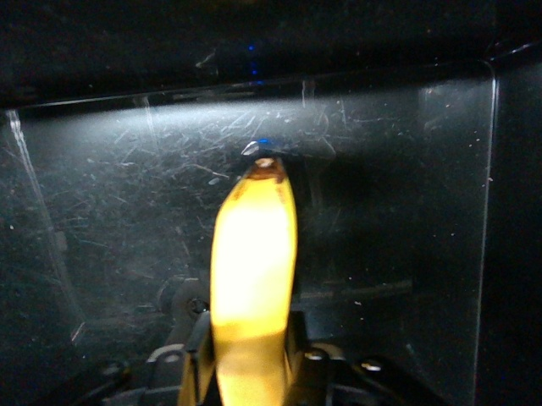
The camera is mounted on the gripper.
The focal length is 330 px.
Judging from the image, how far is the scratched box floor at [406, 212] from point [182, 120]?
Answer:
Straight line: 11.7 centimetres.
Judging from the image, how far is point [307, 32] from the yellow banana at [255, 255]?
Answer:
Straight line: 8.6 centimetres.
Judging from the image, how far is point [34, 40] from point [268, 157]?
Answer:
Straight line: 9.5 centimetres.
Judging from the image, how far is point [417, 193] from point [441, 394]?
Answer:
Straight line: 12.3 centimetres.
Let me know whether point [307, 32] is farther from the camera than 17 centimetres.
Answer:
No.
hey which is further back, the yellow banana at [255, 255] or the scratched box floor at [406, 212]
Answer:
the scratched box floor
